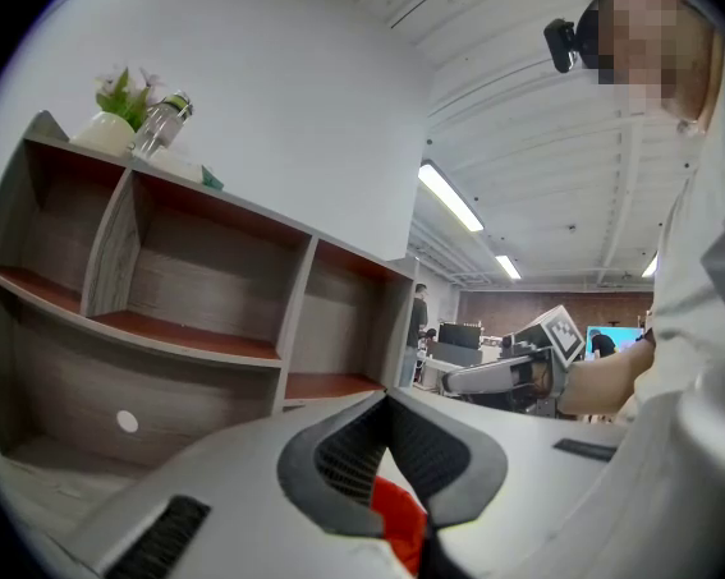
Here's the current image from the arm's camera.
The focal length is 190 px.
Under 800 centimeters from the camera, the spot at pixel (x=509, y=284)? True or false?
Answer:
True.
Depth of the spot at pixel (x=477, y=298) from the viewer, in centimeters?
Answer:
462.2 centimeters from the camera.
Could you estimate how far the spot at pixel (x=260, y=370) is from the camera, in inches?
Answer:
Roughly 13.8 inches from the viewpoint.
